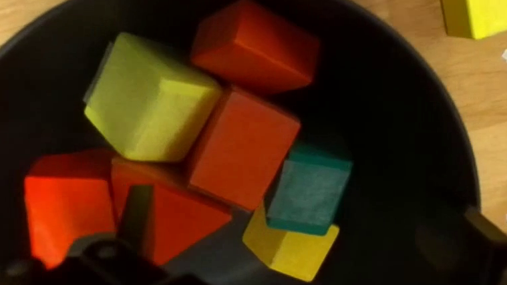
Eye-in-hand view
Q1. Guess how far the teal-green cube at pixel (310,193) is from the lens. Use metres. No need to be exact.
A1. 0.17 metres

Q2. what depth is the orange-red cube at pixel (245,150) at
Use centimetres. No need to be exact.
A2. 16 centimetres

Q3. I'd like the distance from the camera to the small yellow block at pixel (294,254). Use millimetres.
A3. 197 millimetres

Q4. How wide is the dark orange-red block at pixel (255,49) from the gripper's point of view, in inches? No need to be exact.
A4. 1 inch

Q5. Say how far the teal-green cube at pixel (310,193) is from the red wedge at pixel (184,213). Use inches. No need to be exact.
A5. 2 inches

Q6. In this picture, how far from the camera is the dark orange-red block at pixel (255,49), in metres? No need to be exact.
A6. 0.15 metres

